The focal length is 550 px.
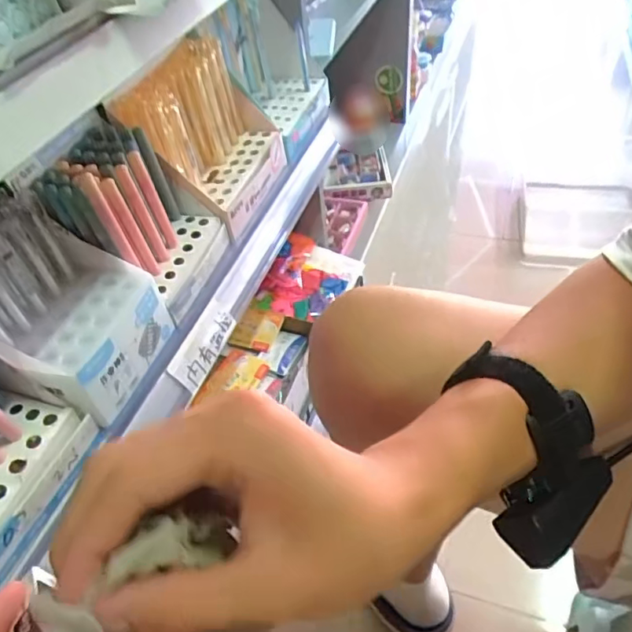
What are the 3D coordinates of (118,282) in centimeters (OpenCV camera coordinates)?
(-15.7, -2.6, 43.3)

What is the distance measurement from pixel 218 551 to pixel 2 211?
0.997 feet

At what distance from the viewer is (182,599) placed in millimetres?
184

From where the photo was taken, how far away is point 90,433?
39.5cm

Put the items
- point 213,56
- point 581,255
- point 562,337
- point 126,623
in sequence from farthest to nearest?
point 581,255 > point 213,56 > point 562,337 > point 126,623

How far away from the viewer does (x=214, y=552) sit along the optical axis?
21.3cm

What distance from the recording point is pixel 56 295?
43.6 cm

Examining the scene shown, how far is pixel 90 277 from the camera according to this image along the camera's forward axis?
45.4cm

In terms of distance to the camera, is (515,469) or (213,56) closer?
(515,469)

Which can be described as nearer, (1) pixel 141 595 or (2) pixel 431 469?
(1) pixel 141 595

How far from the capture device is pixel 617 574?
1.235ft

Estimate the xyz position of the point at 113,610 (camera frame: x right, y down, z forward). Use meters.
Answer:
(-0.066, 0.096, 0.179)

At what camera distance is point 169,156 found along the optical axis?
1.663ft

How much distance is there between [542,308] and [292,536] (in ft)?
0.698

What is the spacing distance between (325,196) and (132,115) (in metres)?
0.765

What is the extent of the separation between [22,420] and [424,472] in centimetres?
29.1

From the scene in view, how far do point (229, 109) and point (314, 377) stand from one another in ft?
1.193

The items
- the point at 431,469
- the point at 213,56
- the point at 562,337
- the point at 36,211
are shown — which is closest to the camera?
the point at 431,469

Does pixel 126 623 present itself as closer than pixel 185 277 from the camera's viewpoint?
Yes

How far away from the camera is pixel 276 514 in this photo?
192 mm

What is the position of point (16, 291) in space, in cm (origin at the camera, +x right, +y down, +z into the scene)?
(-22.1, -1.8, 40.4)

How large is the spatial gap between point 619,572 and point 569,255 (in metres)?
0.959

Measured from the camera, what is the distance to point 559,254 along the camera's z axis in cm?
121.5
